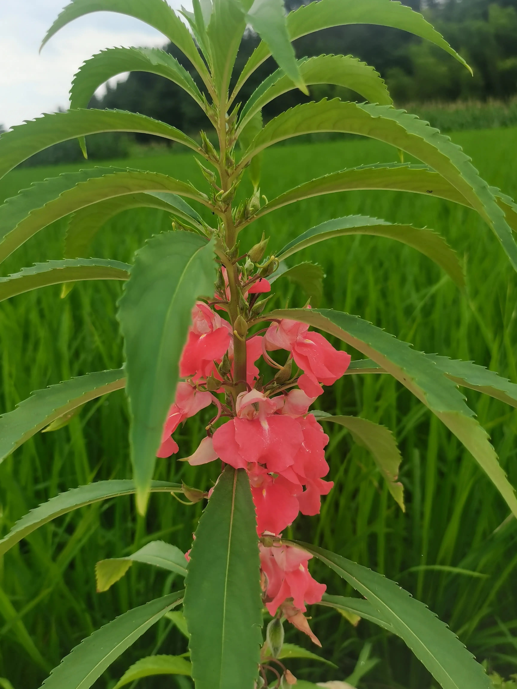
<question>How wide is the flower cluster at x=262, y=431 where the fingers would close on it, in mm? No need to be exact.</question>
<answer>64</answer>
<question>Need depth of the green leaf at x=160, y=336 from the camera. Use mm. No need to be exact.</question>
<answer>202</answer>
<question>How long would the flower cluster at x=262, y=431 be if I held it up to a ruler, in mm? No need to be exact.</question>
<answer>150</answer>
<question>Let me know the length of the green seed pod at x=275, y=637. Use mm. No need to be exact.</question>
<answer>19</answer>
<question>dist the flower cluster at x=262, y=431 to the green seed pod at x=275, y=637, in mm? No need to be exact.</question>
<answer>125</answer>
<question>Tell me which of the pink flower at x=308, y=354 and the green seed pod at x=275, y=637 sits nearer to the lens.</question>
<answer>pink flower</answer>
